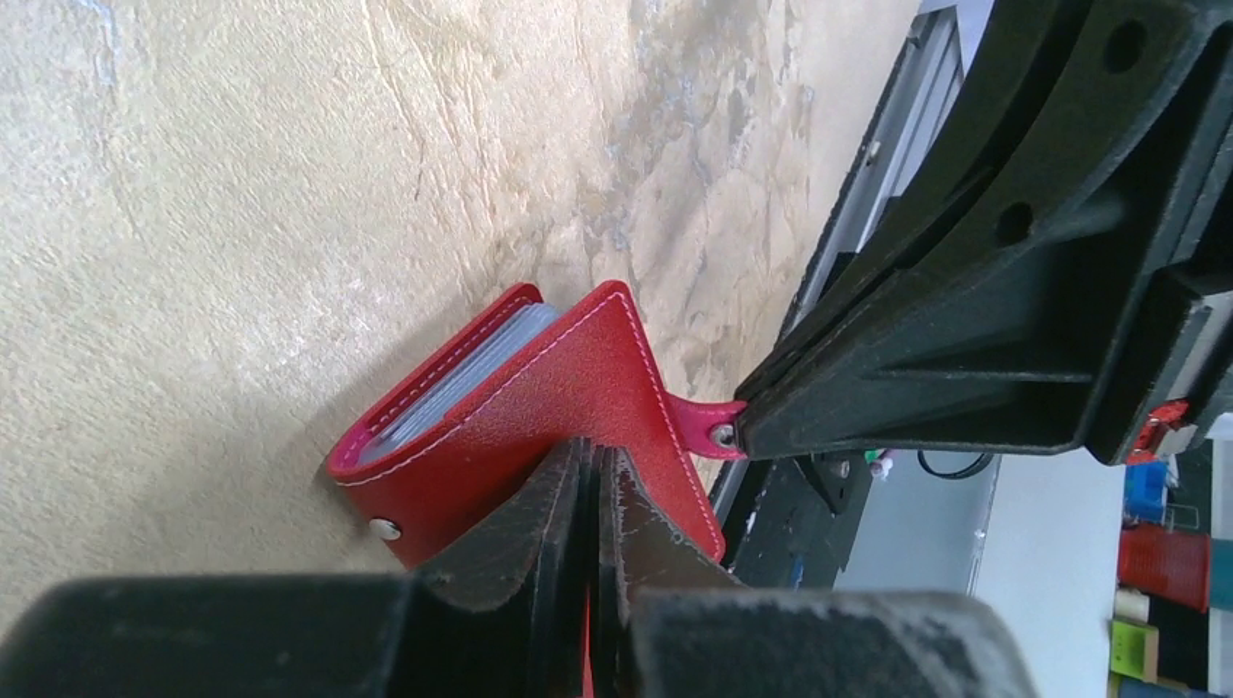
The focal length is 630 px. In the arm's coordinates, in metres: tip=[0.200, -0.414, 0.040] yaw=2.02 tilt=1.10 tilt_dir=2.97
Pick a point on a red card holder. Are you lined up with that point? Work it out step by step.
Red card holder: pixel (576, 386)
Spot straight below the gripper: (504, 439)
Gap right in the image ~ -0.002 m
Gap up in the image ~ 0.017 m
Image right, in the arm's axes = (cos(yaw), sin(yaw)) = (cos(2.02), sin(2.02)) = (-0.434, 0.901)
Image up, in the arm's axes = (-sin(yaw), cos(yaw)) = (-0.901, -0.434)
Move = gap right * image right + gap up * image up = -0.002 * (-0.434, 0.901) + 0.017 * (-0.901, -0.434) = (-0.014, -0.009) m
Target = tip + move = (0.200, -0.414) + (-0.014, -0.009) = (0.186, -0.423) m
Length of the move = sqrt((-0.014)**2 + (-0.009)**2) = 0.017 m
Lined up (within 0.02 m)? 0.017 < 0.02, so yes
